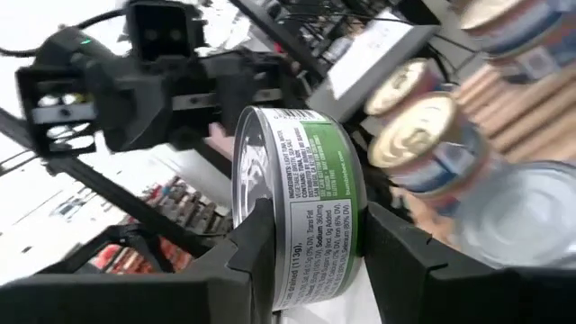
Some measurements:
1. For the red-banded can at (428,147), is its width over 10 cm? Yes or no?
No
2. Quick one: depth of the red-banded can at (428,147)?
It's roughly 226 mm from the lens.
